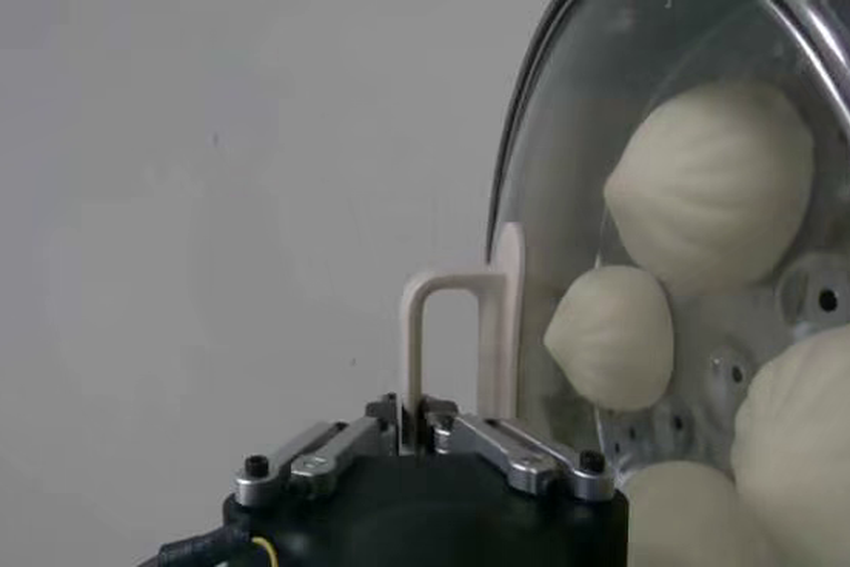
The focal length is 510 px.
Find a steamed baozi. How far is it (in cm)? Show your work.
Position in the image: (707, 190)
Edge pixels: (642, 125), (789, 242)
Size in pixels = sqrt((789 - 642)^2 + (242 - 125)^2) = 188 px
True size: about 6.6 cm
Depth = focal length * true size / size in pixels = 510 * 6.6 / 188 = 17.9 cm
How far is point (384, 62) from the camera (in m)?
0.486
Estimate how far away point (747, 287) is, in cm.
19.6
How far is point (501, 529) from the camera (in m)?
0.135
